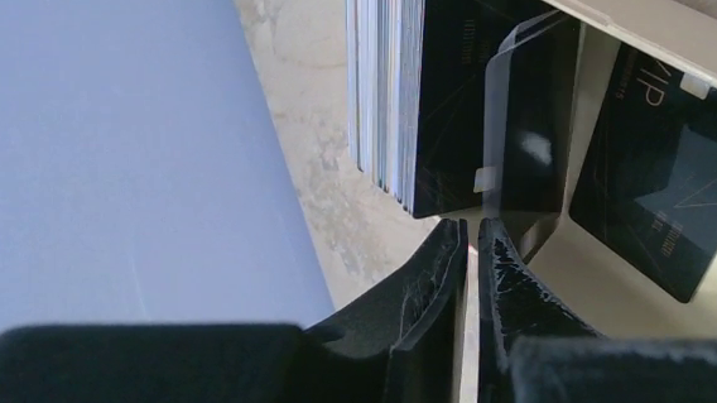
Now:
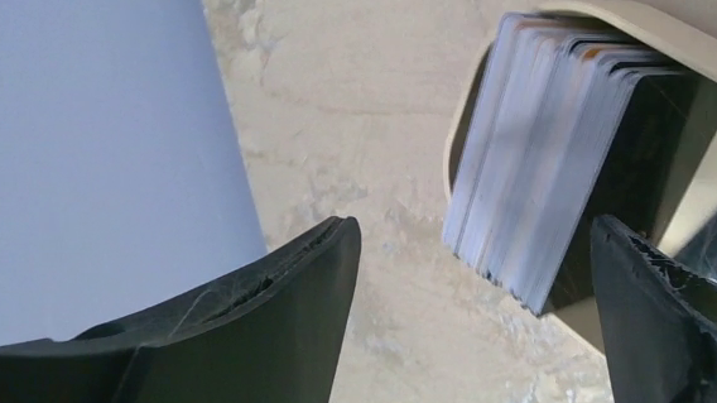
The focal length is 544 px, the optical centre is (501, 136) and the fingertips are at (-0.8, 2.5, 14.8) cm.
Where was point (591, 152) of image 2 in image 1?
[413, 59]
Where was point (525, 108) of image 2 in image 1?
[369, 26]
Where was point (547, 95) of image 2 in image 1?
[380, 11]
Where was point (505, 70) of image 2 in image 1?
out of view
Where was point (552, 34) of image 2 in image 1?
out of view
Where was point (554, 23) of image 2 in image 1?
out of view
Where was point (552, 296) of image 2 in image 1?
[419, 196]
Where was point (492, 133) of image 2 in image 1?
[358, 54]
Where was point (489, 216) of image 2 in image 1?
[369, 131]
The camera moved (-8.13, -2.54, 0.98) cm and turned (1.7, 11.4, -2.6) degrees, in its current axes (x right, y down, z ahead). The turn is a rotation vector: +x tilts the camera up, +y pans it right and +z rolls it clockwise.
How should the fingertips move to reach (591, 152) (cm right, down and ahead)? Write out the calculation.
Same point in image 1: (413, 59)
Lens distortion: small
Without the rotation = (413, 59) rotated by (-1.7, -11.4, 2.6) degrees = (301, 65)
Parallax in x = 301 - 591 = -290 px
Pixels from centre = 301 - 501 = -200 px
Depth = (focal length * move right - pixels from centre * move ahead) / parallax = (544 * (-8.13) - (-200) * 0.98) / (-290) = (-4422.72 - (-196)) / (-290) = -4226.72 / (-290) = 14.6 cm
Right of the camera = (x - centre x) * depth / focal length = (591 - 501) * 14.6 / 544 = 2.4 cm
Down from the camera = (y - centre y) * depth / focal length = (152 - 136) * 14.6 / 544 = 0.4 cm
From the fingertips = (right, down, depth) - fingertips = (2.4, 0.4, 14.6) - (-0.8, 2.5, 14.8) = (3.2, -2.1, -0.2) cm
If I closed now, would that point be between the fingertips? maybe
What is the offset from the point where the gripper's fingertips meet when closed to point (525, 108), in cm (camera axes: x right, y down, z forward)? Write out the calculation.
Same point in image 1: (369, 26)
Lens distortion: small
Without the rotation = (369, 26) rotated by (-1.7, -11.4, 2.6) degrees = (253, 27)
Parallax in x = 253 - 525 = -272 px
Pixels from centre = 253 - 501 = -248 px
Depth = (focal length * move right - pixels from centre * move ahead) / parallax = (544 * (-8.13) - (-248) * 0.98) / (-272) = (-4422.72 - (-243.04)) / (-272) = -4179.68 / (-272) = 15.4 cm
Right of the camera = (x - centre x) * depth / focal length = (525 - 501) * 15.4 / 544 = 0.7 cm
Down from the camera = (y - centre y) * depth / focal length = (108 - 136) * 15.4 / 544 = -0.8 cm
From the fingertips = (right, down, depth) - fingertips = (0.7, -0.8, 15.4) - (-0.8, 2.5, 14.8) = (1.5, -3.3, 0.6) cm
If I closed now, would that point be between the fingertips? no
